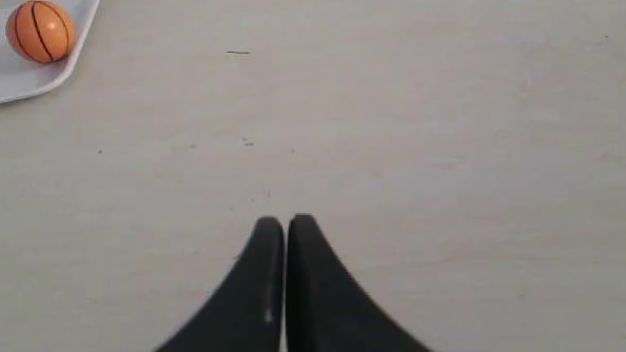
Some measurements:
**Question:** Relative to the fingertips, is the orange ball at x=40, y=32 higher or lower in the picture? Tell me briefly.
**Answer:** The orange ball at x=40, y=32 is higher in the picture.

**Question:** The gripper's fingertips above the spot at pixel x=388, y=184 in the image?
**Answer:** No.

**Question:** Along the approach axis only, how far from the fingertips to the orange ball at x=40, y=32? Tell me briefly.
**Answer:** Looks like 372 millimeters.

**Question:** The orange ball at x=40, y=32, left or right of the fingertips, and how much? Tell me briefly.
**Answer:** Approximately 219 millimeters left.

